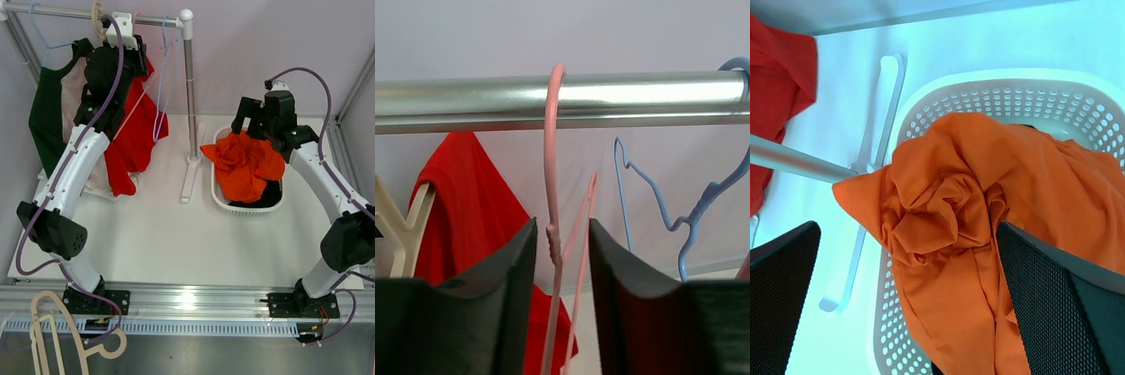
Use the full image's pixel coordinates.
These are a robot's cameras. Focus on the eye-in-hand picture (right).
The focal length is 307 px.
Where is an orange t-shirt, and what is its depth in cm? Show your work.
Position in the image: (970, 226)
Endpoints: (900, 299), (1118, 163)
Span in the image = sqrt((1118 - 900)**2 + (299 - 163)**2) = 257 px
Actual span ~ 23.7 cm
Distance from the camera = focal length * actual span / span in the image = 307 * 23.7 / 257 = 28.3 cm
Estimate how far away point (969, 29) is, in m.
0.421
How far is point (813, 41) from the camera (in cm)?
50.1
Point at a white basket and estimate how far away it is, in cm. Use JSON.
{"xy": [1025, 94], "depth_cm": 32.2}
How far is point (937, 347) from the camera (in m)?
0.300
